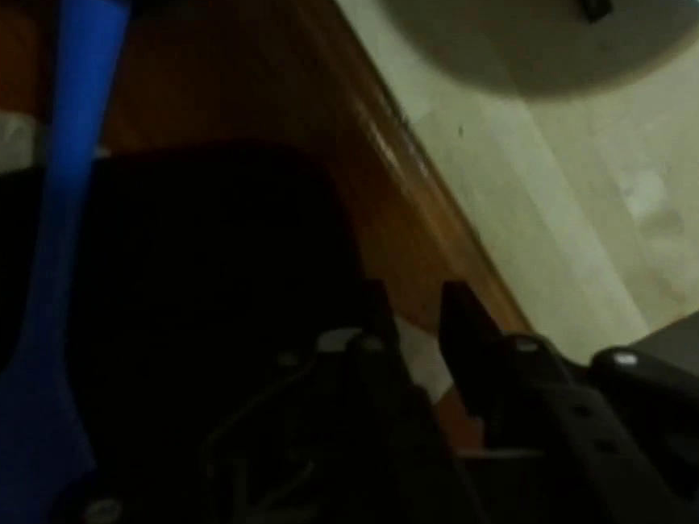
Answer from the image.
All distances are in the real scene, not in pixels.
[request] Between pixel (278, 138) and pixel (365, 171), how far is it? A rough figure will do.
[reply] 3 centimetres
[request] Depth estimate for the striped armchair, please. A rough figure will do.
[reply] not in this picture
